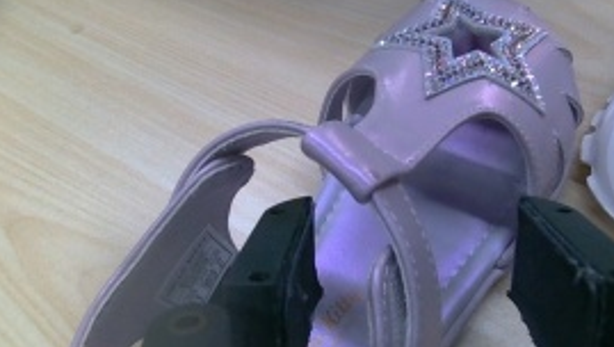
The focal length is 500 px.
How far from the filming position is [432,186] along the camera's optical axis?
144mm

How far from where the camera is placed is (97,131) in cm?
19.9

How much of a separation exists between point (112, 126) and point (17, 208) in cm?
4.3

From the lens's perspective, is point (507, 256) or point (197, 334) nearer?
point (197, 334)

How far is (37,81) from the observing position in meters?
0.222

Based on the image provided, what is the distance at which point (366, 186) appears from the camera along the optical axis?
0.076 metres

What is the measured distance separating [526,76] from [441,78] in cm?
2.4

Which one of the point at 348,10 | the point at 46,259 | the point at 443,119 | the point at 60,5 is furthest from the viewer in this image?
the point at 60,5

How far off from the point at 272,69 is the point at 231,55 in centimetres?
2.0

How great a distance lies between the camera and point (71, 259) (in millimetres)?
166

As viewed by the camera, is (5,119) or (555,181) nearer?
(555,181)

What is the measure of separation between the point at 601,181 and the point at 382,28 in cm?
11.0

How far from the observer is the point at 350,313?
0.124 metres

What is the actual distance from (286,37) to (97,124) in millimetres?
81

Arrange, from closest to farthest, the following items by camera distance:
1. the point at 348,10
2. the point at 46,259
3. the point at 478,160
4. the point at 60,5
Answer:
the point at 478,160 → the point at 46,259 → the point at 348,10 → the point at 60,5

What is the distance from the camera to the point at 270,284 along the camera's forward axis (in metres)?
0.071

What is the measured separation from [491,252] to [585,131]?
0.218 feet

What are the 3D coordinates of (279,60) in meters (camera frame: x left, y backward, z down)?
(0.010, -0.206, -0.045)

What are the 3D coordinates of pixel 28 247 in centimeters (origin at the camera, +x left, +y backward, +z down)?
(8.9, -17.2, 2.5)

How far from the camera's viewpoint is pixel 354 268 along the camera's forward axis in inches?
5.04

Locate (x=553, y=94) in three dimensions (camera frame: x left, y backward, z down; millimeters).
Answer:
(-66, -127, -21)

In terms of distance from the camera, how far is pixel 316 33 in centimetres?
21.2

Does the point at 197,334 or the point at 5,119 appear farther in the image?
the point at 5,119
